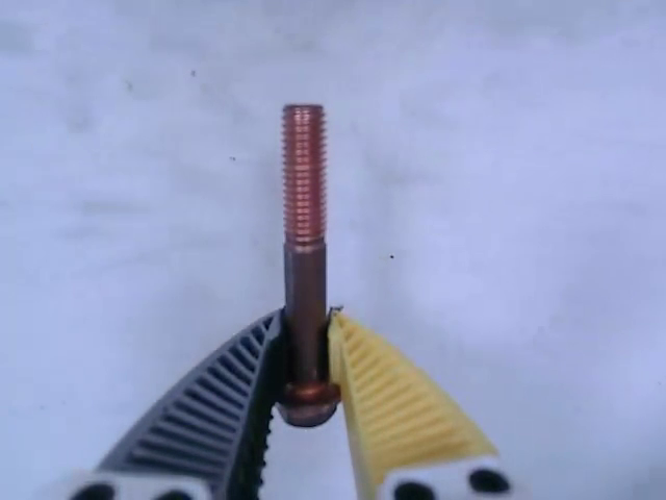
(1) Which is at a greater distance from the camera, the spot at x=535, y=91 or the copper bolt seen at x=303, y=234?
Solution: the spot at x=535, y=91
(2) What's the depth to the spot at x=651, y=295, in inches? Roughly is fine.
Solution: 6 inches
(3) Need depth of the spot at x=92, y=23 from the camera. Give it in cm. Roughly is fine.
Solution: 14 centimeters
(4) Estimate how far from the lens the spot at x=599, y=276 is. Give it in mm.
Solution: 163 millimeters
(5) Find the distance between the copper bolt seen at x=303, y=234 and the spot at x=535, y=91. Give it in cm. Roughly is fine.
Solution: 8 centimeters
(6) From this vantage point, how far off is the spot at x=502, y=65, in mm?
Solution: 139 millimeters
